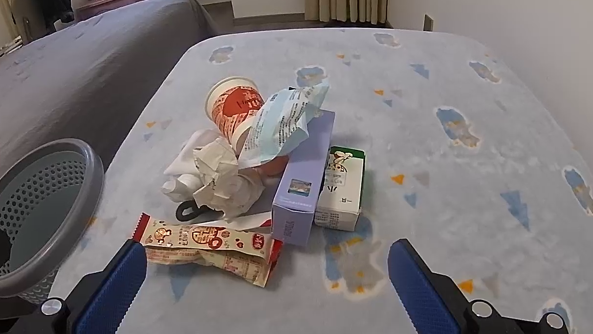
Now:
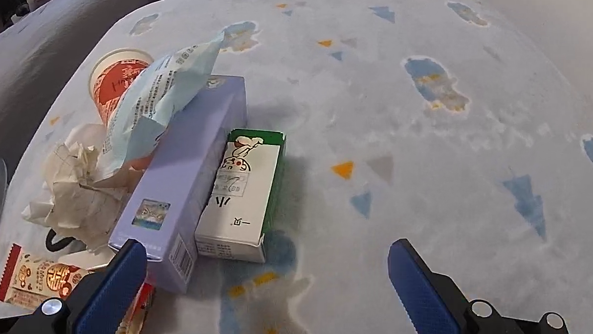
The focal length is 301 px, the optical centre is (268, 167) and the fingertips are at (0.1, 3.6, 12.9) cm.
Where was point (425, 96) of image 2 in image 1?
[449, 136]
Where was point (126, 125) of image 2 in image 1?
[274, 132]
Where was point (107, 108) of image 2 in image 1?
[234, 120]
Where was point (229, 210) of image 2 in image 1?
[337, 193]
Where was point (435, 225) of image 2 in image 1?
[457, 215]
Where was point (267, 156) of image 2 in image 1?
[356, 164]
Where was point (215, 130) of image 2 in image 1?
[327, 143]
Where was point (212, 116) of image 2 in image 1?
[322, 135]
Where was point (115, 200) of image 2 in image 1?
[249, 182]
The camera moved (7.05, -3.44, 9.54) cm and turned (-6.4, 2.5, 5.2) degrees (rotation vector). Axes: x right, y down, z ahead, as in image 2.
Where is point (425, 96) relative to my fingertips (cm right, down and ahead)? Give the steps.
Match in image 1: (449, 136)
Lens distortion: too large to triangulate
Depth by eye ≈ 23.7 cm
Right of the camera ≈ 14.0 cm
Down from the camera ≈ -6.3 cm
From the fingertips = (right, down, depth) - fingertips = (14.0, -6.3, 23.7) - (0.1, 3.6, 12.9) = (13.9, -9.9, 10.8) cm
Between the fingers? no
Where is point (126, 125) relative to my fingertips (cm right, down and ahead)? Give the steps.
Match in image 1: (274, 132)
Lens distortion: too large to triangulate
Depth by eye ≈ 15.7 cm
Right of the camera ≈ -8.1 cm
Down from the camera ≈ -2.4 cm
From the fingertips = (right, down, depth) - fingertips = (-8.1, -2.4, 15.7) - (0.1, 3.6, 12.9) = (-8.2, -6.0, 2.8) cm
Between the fingers? no
